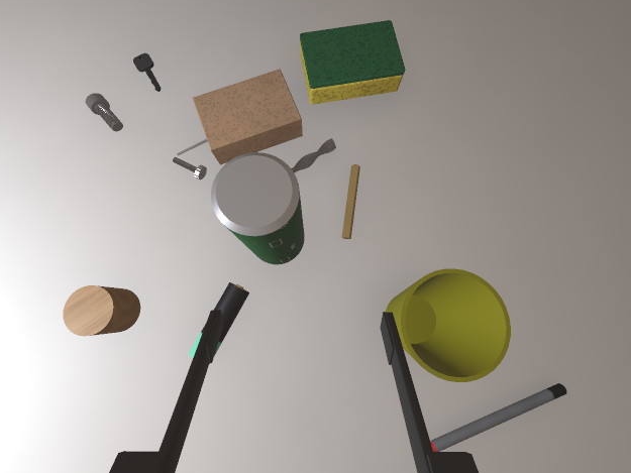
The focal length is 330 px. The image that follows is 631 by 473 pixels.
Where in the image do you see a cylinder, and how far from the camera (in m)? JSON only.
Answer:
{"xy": [101, 311], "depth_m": 0.265}

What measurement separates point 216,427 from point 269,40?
40.1cm

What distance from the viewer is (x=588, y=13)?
15.17 inches

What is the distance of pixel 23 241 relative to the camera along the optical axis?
0.320 meters

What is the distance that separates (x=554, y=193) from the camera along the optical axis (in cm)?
33.6

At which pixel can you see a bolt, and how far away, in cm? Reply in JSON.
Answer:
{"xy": [198, 171], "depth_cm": 32.3}

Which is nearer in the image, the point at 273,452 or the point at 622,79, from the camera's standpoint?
the point at 273,452

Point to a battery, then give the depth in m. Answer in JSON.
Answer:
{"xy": [228, 311], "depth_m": 0.288}

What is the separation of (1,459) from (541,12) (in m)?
0.710

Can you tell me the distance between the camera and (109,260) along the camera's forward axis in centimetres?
31.7

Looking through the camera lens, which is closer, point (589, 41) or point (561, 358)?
point (561, 358)

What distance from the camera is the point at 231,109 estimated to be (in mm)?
316

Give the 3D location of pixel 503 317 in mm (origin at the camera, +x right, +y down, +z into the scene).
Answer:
(123, 53, 215)

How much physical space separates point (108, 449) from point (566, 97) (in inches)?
22.54

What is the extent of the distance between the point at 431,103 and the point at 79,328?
0.396 metres

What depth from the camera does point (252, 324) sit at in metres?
0.305

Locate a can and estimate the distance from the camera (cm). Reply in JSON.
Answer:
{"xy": [260, 206], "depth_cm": 19.0}

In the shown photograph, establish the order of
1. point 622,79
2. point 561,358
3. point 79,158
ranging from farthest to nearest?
point 622,79, point 79,158, point 561,358

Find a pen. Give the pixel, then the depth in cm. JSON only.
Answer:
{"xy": [498, 418], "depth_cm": 28.1}

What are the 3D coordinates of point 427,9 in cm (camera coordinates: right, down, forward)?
(13.2, -26.7, 38.4)

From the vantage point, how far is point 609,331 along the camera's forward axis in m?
0.307

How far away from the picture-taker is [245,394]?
0.958ft

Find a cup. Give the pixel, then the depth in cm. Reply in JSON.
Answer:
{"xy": [452, 325], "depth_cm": 27.4}
